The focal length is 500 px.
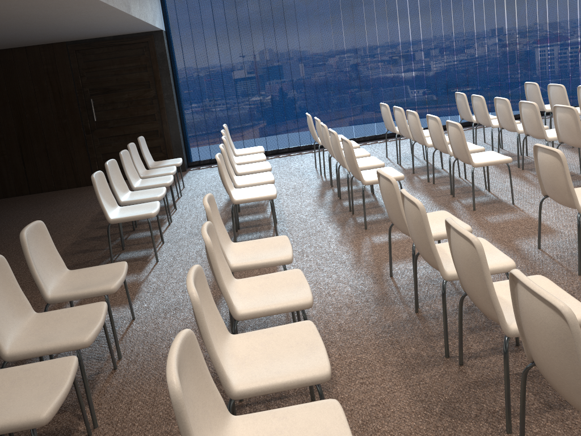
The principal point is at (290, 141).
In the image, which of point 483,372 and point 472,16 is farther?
point 472,16

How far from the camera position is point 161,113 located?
856 cm

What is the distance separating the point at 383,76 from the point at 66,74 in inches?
217

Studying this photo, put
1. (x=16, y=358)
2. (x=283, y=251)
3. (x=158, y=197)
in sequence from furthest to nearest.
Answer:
(x=158, y=197) > (x=283, y=251) > (x=16, y=358)

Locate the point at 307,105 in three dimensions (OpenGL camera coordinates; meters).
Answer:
(0.31, 0.64, -9.03)

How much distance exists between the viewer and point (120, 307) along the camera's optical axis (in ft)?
12.8

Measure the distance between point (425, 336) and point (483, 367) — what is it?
406mm

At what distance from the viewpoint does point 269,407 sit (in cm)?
257

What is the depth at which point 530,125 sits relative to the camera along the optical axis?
5849 millimetres

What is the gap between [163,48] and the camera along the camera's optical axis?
841 cm

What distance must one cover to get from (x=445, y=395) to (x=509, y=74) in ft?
27.1

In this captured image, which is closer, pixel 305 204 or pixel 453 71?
pixel 305 204

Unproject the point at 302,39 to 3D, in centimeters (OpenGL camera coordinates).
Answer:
(21, 181, -885)

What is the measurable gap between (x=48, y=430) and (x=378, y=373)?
1770 millimetres

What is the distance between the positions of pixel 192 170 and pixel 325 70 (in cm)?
297

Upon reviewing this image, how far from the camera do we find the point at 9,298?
278 centimetres

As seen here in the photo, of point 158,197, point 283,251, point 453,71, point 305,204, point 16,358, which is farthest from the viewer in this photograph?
point 453,71

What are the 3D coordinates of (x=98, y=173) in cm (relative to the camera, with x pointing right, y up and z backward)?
(-188, -31, -486)

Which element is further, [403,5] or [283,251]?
[403,5]

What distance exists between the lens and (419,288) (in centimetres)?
360

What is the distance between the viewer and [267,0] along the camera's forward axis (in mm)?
8704

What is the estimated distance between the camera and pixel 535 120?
5.74m

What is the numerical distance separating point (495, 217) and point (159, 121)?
5804mm
